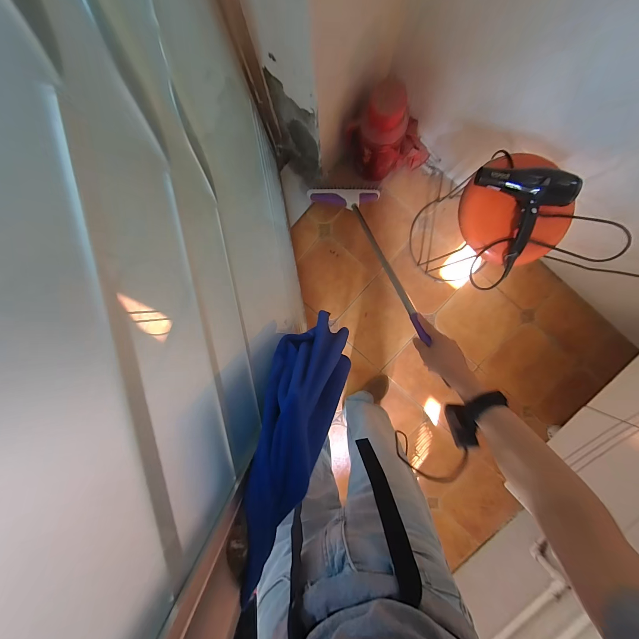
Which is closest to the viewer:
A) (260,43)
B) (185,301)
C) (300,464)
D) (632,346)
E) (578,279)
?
(185,301)

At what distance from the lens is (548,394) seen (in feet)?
3.934

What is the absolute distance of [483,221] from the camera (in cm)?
74.0

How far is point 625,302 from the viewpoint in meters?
1.063

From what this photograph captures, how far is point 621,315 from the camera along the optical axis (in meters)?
1.096

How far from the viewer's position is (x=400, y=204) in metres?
1.159

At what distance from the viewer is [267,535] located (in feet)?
0.820

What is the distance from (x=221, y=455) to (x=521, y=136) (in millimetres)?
1068

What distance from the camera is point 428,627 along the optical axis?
30.5 cm

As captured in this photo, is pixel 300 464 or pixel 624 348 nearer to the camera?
pixel 300 464

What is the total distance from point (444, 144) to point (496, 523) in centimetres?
160.4

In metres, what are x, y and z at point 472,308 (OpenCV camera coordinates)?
(0.642, -0.046, 1.165)

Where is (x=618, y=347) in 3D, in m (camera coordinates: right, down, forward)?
(1.216, 0.113, 1.128)

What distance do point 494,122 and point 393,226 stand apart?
1.487 ft

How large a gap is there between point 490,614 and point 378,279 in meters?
1.349

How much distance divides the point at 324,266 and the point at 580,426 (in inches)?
41.17

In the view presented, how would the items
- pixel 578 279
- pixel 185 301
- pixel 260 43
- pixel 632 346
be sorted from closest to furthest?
pixel 185 301 < pixel 260 43 < pixel 632 346 < pixel 578 279

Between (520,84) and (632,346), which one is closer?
(520,84)

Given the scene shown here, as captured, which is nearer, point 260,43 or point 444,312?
point 260,43

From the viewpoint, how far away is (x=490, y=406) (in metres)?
0.403

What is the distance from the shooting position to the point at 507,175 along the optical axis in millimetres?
675

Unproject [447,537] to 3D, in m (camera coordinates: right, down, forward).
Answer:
(0.629, 1.069, 1.359)

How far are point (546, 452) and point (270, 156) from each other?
108.9 centimetres
